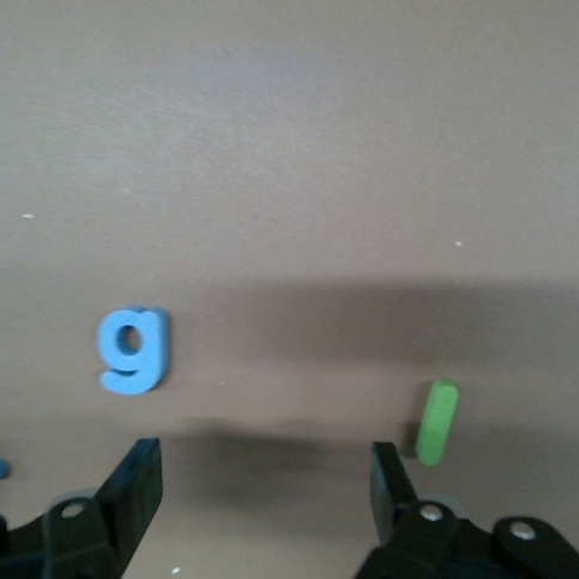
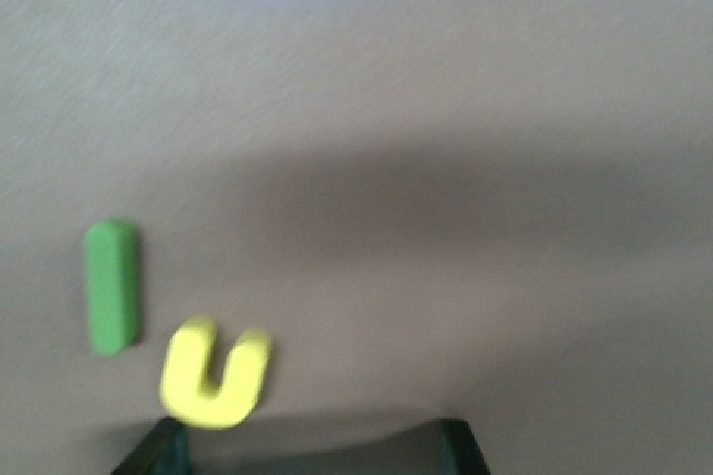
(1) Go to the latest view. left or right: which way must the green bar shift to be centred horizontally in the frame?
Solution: right
